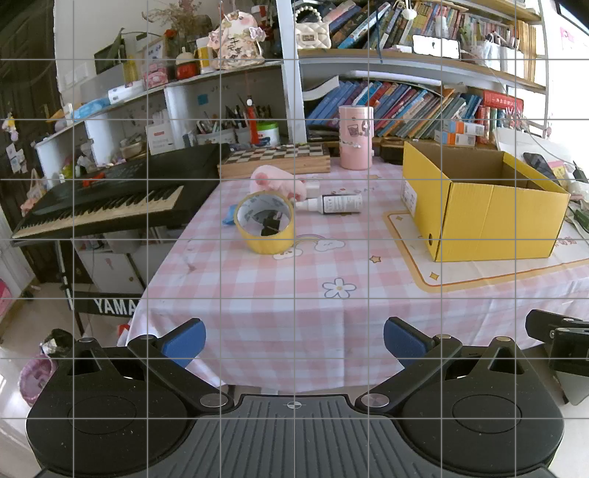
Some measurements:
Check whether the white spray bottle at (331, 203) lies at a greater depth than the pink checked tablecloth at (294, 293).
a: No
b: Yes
b
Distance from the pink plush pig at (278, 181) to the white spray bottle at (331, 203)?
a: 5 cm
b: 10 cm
b
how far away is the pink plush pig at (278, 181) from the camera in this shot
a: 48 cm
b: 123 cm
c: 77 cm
a
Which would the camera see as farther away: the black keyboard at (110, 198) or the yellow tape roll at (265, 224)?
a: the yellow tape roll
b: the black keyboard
b
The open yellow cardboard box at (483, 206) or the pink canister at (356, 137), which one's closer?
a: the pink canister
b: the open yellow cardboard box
b
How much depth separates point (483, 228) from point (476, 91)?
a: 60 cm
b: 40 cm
b
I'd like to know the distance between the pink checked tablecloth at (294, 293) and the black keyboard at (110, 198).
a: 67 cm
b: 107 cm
a
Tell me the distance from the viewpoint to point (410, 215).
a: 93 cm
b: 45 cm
b
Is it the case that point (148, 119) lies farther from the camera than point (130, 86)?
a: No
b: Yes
b
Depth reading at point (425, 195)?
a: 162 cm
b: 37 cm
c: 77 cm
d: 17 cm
b
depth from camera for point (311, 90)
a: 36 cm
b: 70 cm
b
